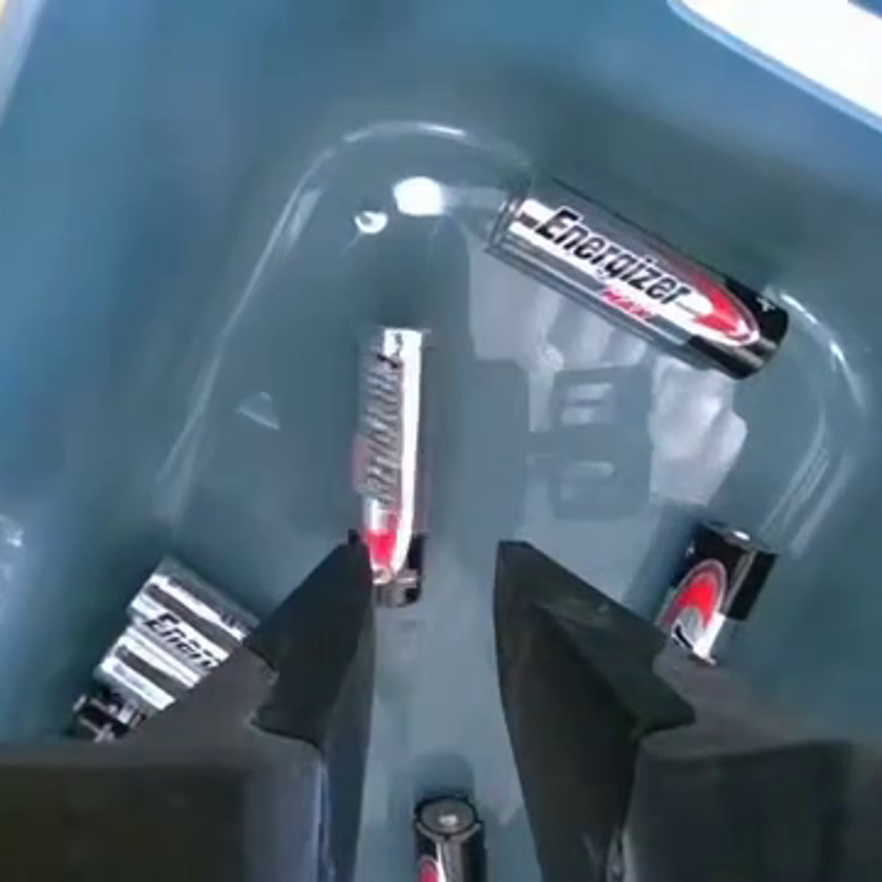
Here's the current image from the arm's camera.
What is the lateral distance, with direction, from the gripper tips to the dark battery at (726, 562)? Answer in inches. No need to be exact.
2 in to the right, more or less.

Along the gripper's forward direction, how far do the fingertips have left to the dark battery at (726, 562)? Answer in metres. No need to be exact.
Looks like 0.03 m.

